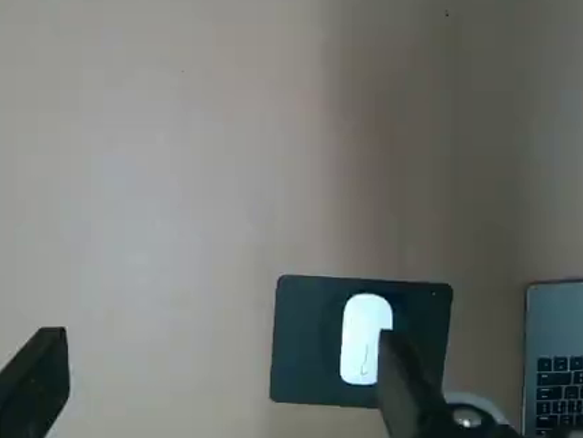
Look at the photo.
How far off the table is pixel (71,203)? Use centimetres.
Pixel (71,203) is 0.0 centimeters above the table.
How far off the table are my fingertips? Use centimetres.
To bring its tips level with the table, the hand must descend 44.9 centimeters.
